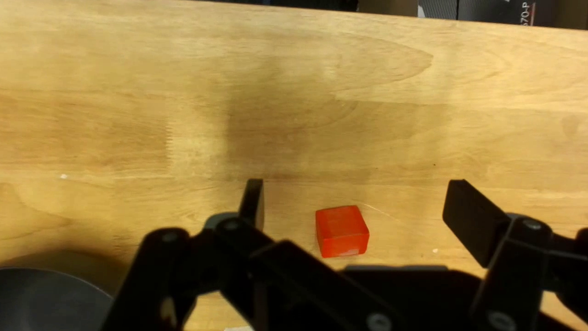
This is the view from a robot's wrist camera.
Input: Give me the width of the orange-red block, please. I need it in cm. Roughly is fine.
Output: 4 centimeters
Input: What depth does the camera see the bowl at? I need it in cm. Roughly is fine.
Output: 30 centimeters
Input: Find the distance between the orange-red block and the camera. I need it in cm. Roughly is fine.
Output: 28 centimeters
